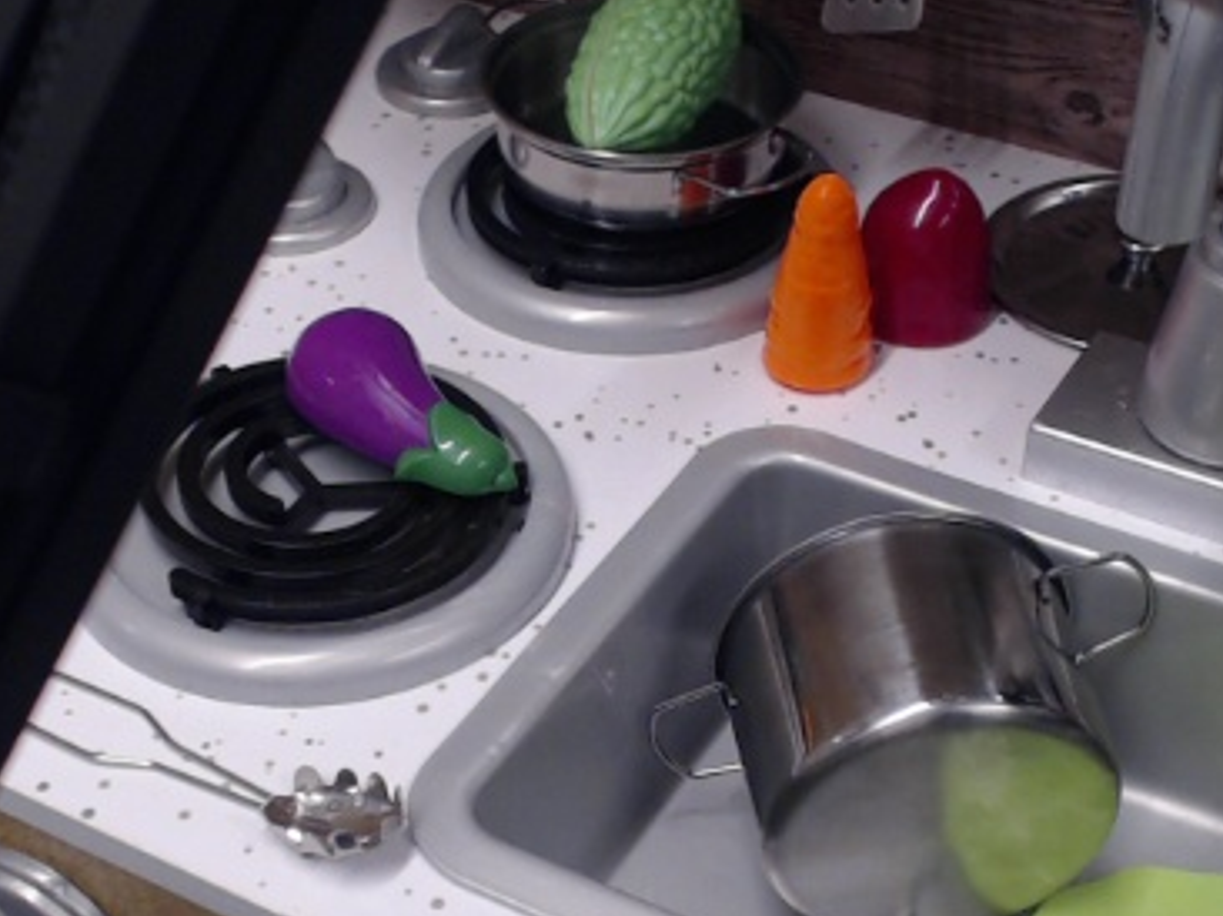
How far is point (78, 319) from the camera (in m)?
0.154
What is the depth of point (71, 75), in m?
0.147
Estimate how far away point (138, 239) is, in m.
0.153
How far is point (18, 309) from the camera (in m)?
0.150
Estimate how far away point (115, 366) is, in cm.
15.8
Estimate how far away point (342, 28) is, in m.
0.155
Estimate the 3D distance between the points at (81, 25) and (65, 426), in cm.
3.0
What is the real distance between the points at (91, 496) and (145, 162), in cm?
2.8
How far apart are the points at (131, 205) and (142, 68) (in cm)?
1.0
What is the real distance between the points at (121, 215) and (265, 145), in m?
0.013
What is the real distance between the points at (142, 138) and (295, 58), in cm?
1.4
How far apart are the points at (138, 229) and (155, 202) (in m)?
0.002
